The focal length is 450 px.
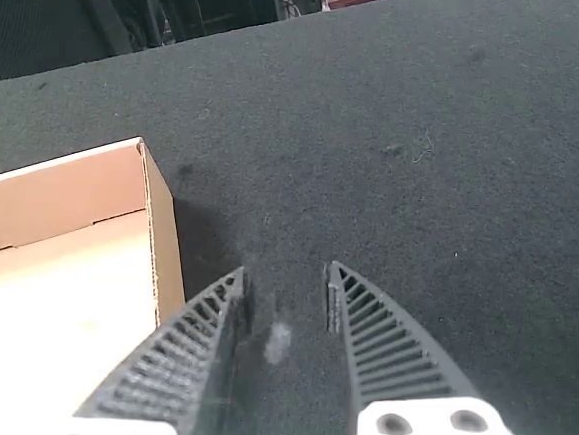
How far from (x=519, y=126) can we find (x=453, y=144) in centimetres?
3.9

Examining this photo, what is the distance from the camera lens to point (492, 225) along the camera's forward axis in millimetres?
229

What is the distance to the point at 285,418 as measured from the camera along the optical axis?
19.3 centimetres

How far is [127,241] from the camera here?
0.838 ft

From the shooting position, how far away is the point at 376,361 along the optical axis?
0.327 feet

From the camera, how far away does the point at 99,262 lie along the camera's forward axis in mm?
251

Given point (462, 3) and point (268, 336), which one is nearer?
point (268, 336)

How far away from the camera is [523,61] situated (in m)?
0.29

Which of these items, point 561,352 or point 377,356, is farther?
point 561,352

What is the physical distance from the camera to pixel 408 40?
12.76 inches

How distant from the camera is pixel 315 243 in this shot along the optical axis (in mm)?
240

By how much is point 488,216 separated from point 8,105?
0.36 m

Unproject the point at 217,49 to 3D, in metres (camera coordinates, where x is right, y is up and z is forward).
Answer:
(-0.057, 0.133, 0.358)

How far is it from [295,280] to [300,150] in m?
0.09

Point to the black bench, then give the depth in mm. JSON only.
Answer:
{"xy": [460, 127], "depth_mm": 270}

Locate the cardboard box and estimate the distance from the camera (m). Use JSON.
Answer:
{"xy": [164, 227], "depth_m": 0.227}

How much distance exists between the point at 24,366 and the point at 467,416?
0.706 feet

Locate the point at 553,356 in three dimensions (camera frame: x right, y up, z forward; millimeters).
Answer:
(110, -58, 190)

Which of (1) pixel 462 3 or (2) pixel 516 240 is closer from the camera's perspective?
(2) pixel 516 240
